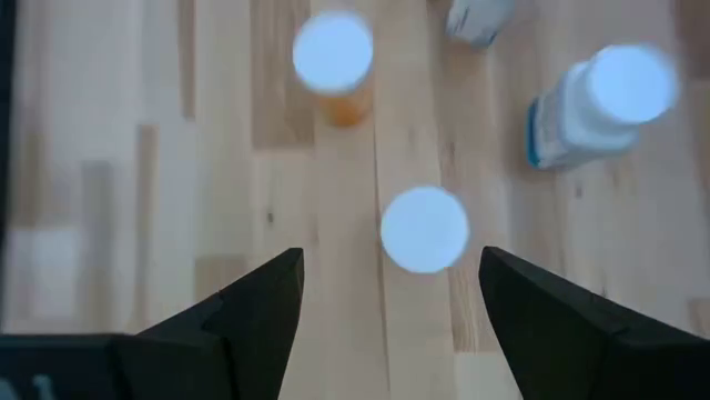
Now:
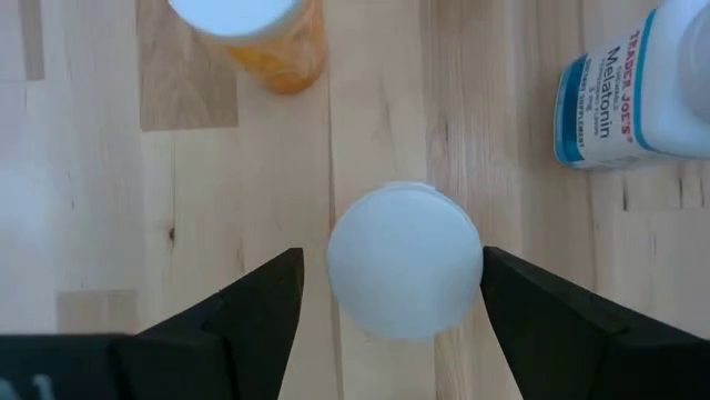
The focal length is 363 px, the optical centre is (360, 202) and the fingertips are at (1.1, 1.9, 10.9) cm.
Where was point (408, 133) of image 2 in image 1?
[427, 151]
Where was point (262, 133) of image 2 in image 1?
[331, 153]
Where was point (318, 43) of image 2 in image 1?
[371, 93]
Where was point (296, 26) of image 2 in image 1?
[364, 82]
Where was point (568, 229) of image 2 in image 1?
[540, 211]
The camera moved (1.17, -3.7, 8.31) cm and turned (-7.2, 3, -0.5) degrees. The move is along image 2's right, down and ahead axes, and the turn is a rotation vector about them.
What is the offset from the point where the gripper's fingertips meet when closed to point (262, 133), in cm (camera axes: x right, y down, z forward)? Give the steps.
In image 1: (331, 153)
Lens distortion: small
Corrected for the turn = (331, 153) rotated by (7.2, -3, 0.5) degrees = (311, 105)
Disparity in x = 311 - 262 = 49 px
Pixels from centre = 311 - 360 = -49 px
Depth = (focal length · move right - pixels from centre · move ahead) / disparity = (363 · 1.17 - (-49) · 8.31) / 49 = (424.71 - (-407.19)) / 49 = 831.9 / 49 = 17.0 cm
Right of the camera = (x - centre x) · depth / focal length = (262 - 360) · 17.0 / 363 = -4.6 cm
Down from the camera = (y - centre y) · depth / focal length = (133 - 202) · 17.0 / 363 = -3.2 cm
From the fingertips = (right, down, depth) - fingertips = (-4.6, -3.2, 17.0) - (1.1, 1.9, 10.9) = (-5.7, -5.1, 6.1) cm
Would the fingertips close on that exact spot? no
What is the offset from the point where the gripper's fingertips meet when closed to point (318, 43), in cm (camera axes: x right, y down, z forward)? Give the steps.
In image 1: (371, 93)
Lens distortion: small
Corrected for the turn = (371, 93) rotated by (7.2, -3, 0.5) degrees = (353, 41)
Disparity in x = 353 - 318 = 35 px
Pixels from centre = 353 - 360 = -7 px
Depth = (focal length · move right - pixels from centre · move ahead) / disparity = (363 · 1.17 - (-7) · 8.31) / 35 = (424.71 - (-58.17)) / 35 = 482.88 / 35 = 13.8 cm
Right of the camera = (x - centre x) · depth / focal length = (318 - 360) · 13.8 / 363 = -1.6 cm
Down from the camera = (y - centre y) · depth / focal length = (43 - 202) · 13.8 / 363 = -6.0 cm
From the fingertips = (right, down, depth) - fingertips = (-1.6, -6.0, 13.8) - (1.1, 1.9, 10.9) = (-2.7, -7.9, 2.9) cm
Would the fingertips close on that exact spot? no
